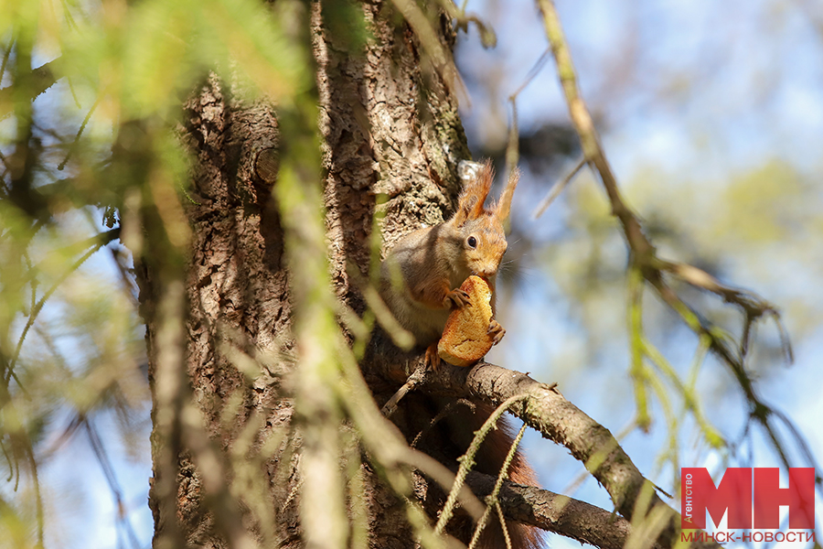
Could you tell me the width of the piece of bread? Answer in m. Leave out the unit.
0.044
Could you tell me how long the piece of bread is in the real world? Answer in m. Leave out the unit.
0.078
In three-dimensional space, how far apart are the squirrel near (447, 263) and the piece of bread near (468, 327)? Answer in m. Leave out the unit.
0.194
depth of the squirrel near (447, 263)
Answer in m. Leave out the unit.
1.047
